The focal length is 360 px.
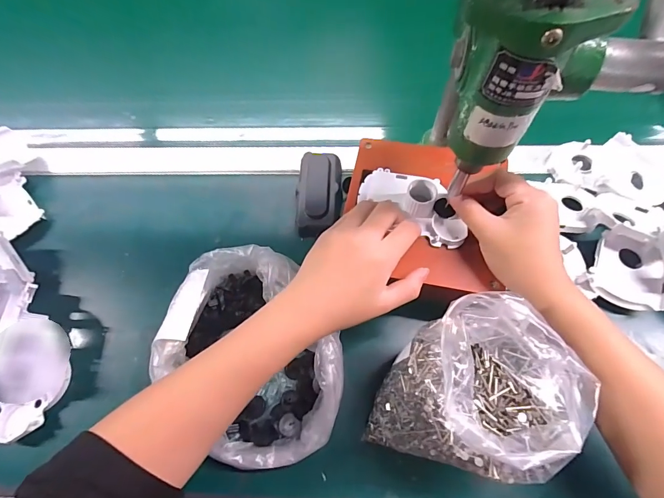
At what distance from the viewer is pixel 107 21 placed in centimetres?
80.5

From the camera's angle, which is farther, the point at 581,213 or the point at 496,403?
the point at 581,213

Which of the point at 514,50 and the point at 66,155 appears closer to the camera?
the point at 514,50

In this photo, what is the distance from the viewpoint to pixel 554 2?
0.158 metres

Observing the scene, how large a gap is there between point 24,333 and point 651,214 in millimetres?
635

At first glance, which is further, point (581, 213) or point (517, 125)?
point (581, 213)

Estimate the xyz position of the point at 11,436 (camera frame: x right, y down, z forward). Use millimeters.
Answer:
(-291, 170, 328)

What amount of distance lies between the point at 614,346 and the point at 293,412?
26.2 cm

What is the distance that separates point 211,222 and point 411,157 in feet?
0.799

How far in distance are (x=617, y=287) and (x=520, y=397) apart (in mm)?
187

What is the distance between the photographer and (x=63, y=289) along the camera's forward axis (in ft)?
1.334

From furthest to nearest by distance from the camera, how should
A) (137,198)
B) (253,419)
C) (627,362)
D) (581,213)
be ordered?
(137,198)
(581,213)
(253,419)
(627,362)

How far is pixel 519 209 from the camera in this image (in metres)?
0.280

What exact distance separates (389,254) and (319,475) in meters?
0.207

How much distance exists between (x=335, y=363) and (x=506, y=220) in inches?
7.28

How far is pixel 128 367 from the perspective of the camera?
0.364 meters

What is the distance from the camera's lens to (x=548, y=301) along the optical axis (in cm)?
27.5

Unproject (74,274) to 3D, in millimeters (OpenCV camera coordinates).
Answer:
(-295, 29, 413)

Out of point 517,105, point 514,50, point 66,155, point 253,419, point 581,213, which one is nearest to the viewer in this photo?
point 514,50

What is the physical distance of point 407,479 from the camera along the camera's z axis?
0.316 meters

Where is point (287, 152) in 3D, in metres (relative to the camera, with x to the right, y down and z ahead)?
(-0.076, -0.163, 0.611)

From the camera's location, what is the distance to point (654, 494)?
245 mm

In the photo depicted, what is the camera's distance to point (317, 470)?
320 millimetres
